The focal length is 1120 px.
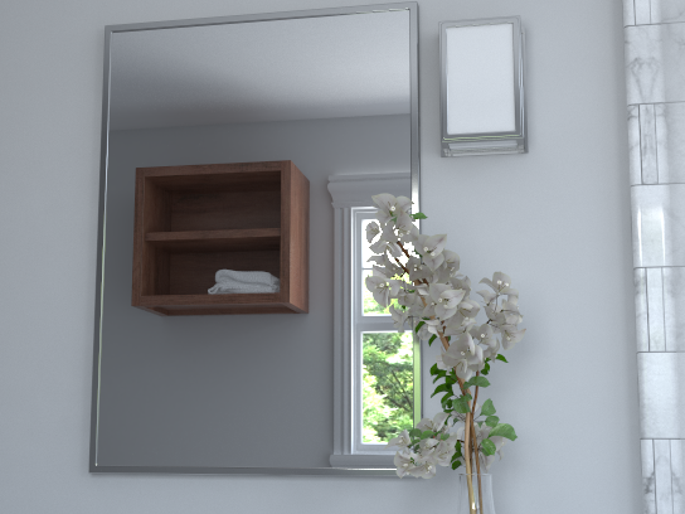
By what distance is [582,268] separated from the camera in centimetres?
222

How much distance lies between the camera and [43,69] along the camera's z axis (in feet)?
8.23

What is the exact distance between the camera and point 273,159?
234 centimetres

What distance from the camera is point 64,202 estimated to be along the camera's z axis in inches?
96.2

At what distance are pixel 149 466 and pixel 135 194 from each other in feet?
1.89

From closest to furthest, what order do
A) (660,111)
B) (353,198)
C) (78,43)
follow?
1. (353,198)
2. (78,43)
3. (660,111)

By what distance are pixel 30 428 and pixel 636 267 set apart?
4.25 ft

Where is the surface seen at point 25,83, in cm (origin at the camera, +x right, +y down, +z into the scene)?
(-72, -39, 251)

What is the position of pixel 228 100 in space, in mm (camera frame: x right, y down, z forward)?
(-244, -335, 2386)

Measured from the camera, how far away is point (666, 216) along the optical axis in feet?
10.5

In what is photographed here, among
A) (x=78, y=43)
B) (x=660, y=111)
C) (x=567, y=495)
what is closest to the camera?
(x=567, y=495)

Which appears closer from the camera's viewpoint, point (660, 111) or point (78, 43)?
point (78, 43)

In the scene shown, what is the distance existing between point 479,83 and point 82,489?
3.84ft

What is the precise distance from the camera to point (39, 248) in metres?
2.44

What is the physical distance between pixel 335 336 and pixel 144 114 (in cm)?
65

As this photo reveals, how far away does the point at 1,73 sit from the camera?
252 cm

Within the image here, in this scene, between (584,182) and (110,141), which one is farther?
(110,141)

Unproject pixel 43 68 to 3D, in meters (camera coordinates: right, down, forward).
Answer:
(-0.68, -0.43, 2.51)

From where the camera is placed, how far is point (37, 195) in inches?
96.8

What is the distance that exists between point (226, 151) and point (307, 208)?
0.22 metres

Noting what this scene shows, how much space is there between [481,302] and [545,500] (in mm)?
402

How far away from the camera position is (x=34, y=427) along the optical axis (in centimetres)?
237

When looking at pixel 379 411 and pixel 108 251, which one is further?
pixel 108 251
